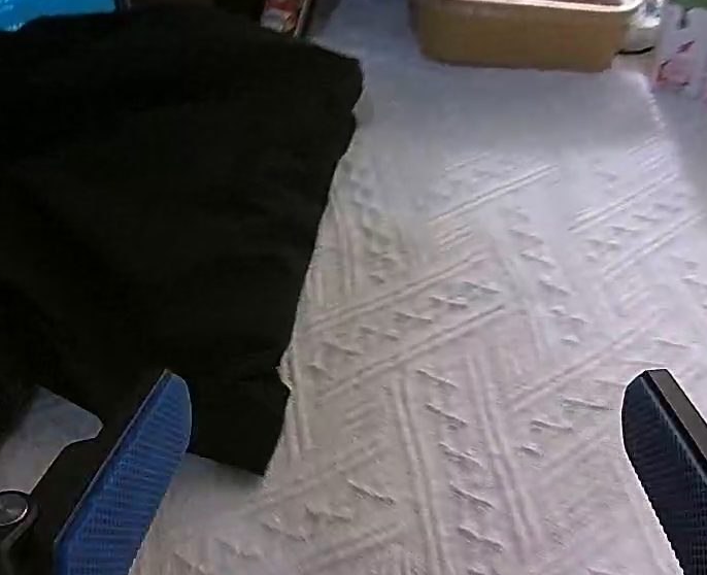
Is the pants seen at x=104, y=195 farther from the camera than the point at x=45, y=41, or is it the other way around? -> the point at x=45, y=41
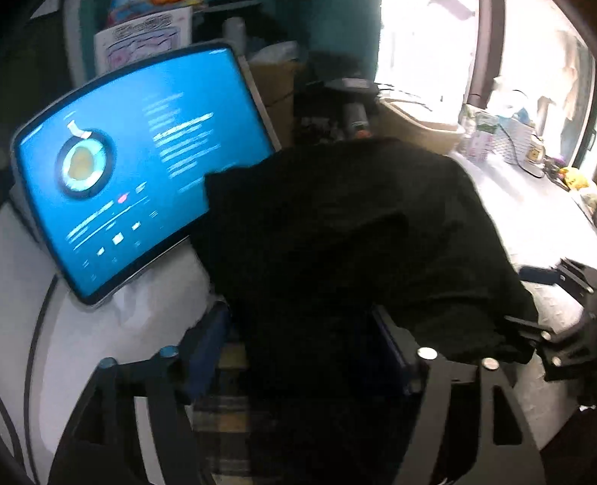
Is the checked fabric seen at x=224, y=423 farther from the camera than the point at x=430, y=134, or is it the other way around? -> the point at x=430, y=134
